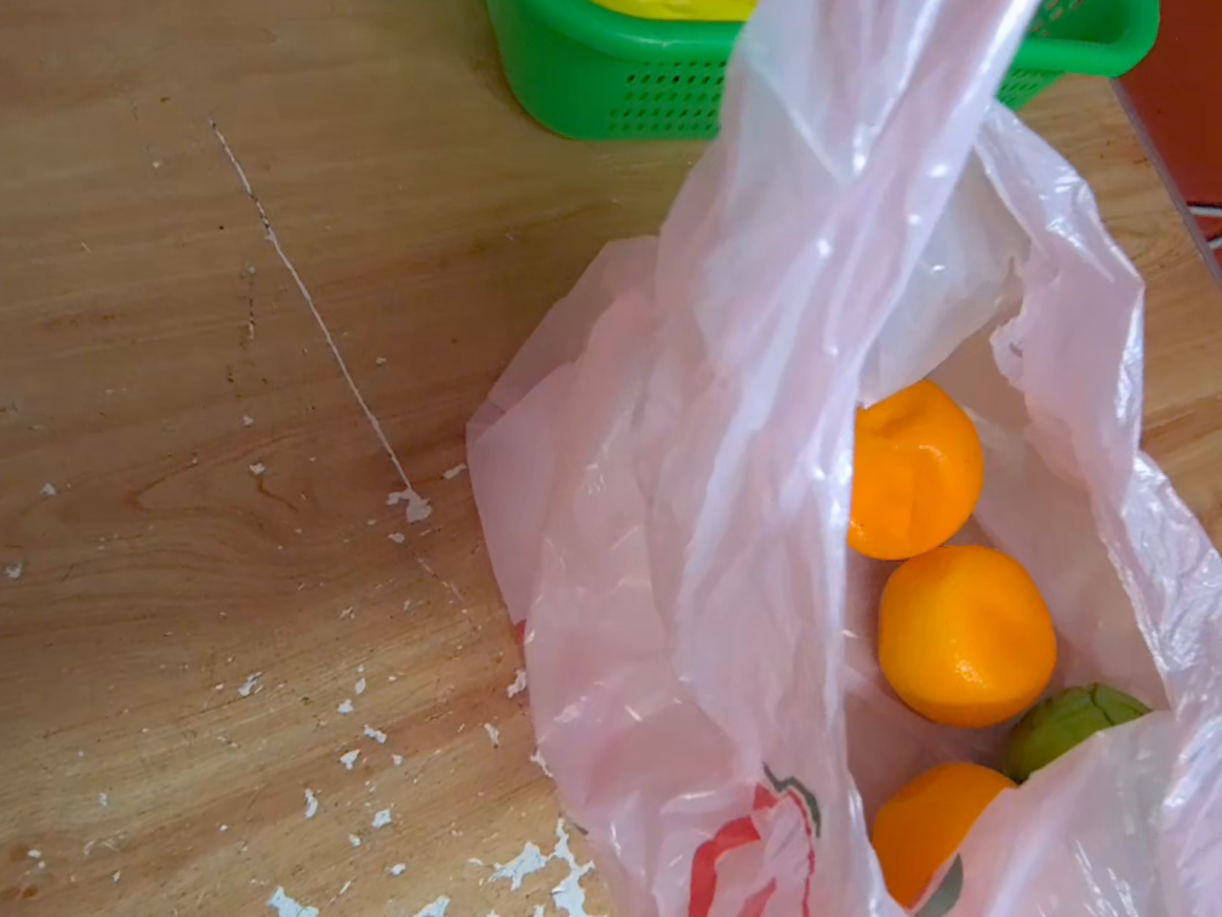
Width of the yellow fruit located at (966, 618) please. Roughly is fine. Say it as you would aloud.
eight centimetres

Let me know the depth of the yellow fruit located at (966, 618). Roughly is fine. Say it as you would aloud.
thirty-four centimetres

